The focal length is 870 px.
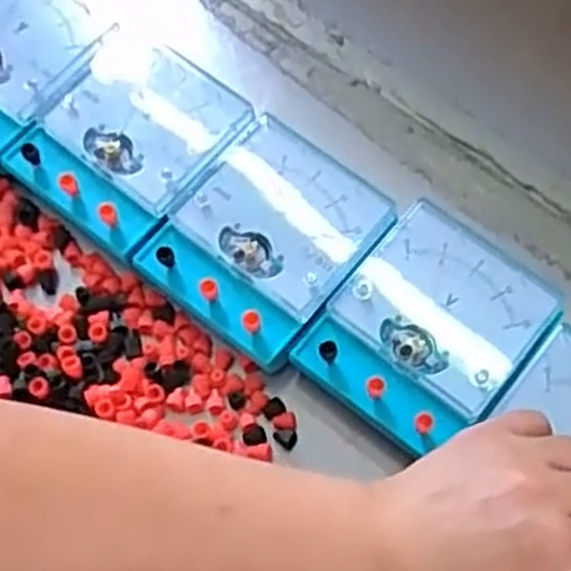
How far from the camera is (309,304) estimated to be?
0.462 m

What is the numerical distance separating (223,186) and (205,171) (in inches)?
0.59

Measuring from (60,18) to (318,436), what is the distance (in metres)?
0.298

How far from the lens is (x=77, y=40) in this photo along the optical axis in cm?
54.3

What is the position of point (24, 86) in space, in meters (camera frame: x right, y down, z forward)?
(-0.150, -0.114, 0.528)

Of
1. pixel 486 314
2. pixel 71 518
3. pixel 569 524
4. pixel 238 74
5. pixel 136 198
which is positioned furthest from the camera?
pixel 238 74

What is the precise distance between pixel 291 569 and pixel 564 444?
0.444ft

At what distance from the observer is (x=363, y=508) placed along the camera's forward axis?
0.342 meters

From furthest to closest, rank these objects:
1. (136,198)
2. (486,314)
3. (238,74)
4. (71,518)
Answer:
1. (238,74)
2. (136,198)
3. (486,314)
4. (71,518)

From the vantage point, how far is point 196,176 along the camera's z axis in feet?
1.637

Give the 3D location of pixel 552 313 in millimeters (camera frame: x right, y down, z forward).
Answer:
(139, 14, 441)

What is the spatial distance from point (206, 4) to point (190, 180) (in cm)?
15.8

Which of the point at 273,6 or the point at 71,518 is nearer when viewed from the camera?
the point at 71,518

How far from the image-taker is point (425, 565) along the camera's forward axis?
1.119ft

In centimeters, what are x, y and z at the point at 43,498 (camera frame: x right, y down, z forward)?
(-8.1, 7.1, 29.2)

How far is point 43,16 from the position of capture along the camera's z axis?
21.73 inches

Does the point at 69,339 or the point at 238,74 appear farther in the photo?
the point at 238,74

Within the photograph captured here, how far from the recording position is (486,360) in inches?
17.17

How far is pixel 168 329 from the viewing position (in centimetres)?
49.1

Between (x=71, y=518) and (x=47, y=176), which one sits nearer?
(x=71, y=518)

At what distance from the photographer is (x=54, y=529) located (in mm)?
297

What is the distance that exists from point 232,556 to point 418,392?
15.0 cm

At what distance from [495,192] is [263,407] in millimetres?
190
